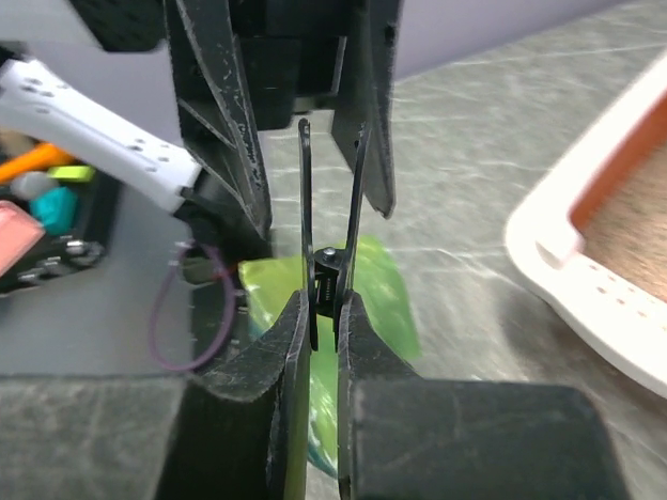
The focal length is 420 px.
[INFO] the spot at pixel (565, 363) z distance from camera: 40.9 centimeters
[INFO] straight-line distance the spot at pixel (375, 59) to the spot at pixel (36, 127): 38.8 centimeters
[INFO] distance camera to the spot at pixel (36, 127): 41.6 centimeters
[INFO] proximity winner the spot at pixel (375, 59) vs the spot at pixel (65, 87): the spot at pixel (375, 59)
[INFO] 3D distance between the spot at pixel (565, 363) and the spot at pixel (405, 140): 37.6 centimeters
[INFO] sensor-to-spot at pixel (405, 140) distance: 63.0 centimeters
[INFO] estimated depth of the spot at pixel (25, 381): 3.4 centimeters
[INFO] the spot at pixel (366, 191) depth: 20.7 centimeters
